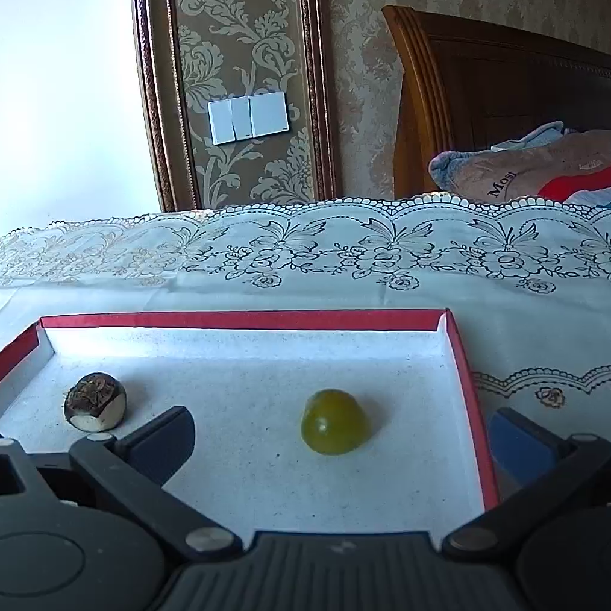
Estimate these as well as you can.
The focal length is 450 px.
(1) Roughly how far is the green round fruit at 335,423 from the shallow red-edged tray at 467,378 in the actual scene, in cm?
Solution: 7.1 centimetres
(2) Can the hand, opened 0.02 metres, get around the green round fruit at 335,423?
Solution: No
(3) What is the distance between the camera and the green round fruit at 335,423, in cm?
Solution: 21.1 centimetres
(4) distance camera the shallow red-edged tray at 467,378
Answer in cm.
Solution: 22.2 centimetres
